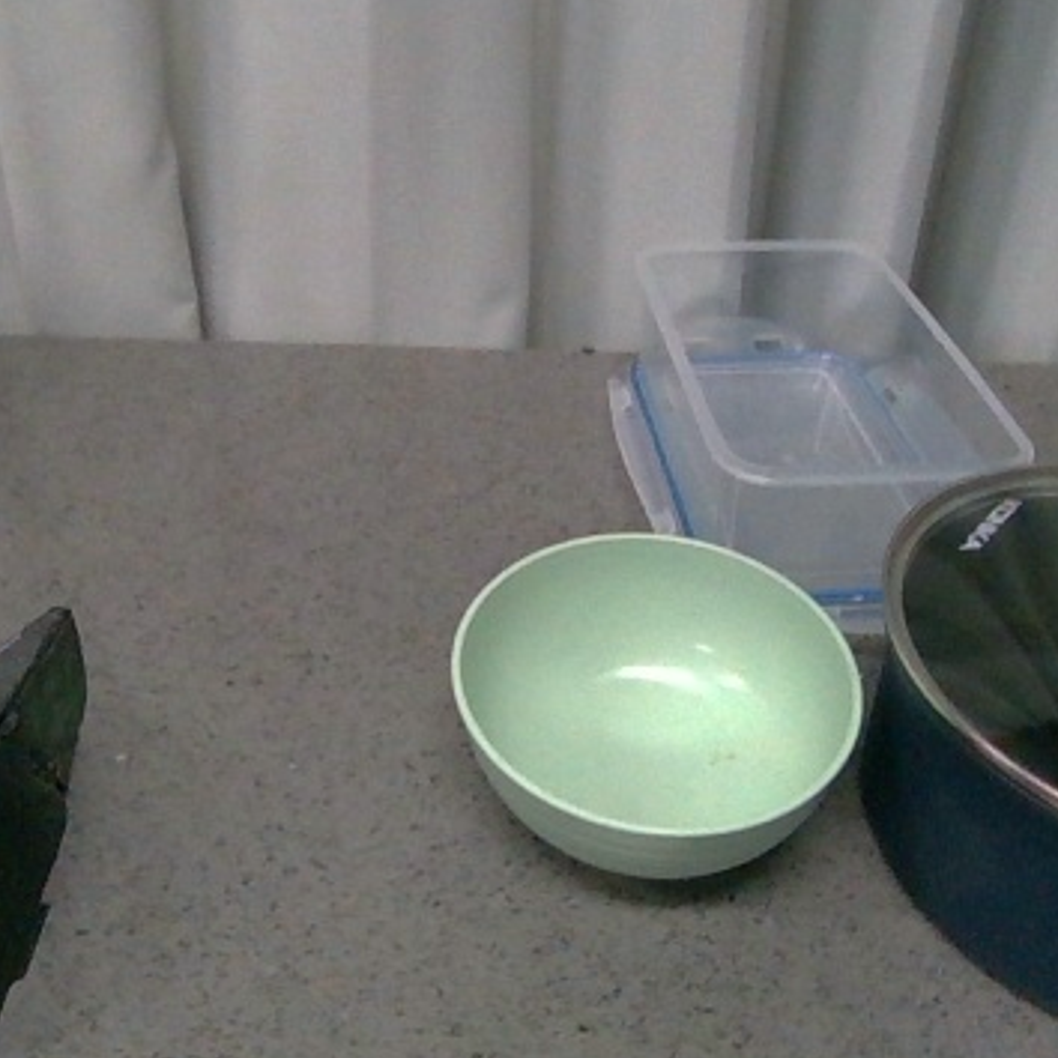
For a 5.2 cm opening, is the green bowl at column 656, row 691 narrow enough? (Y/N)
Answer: N.
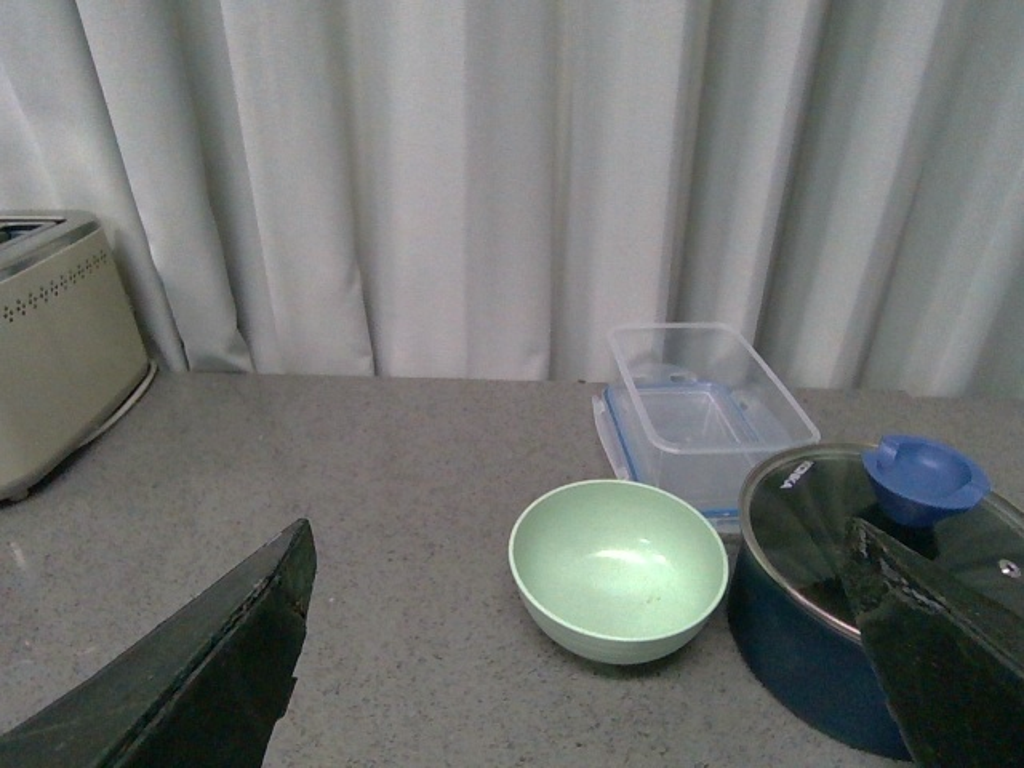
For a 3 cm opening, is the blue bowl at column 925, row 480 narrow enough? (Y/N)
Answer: N.
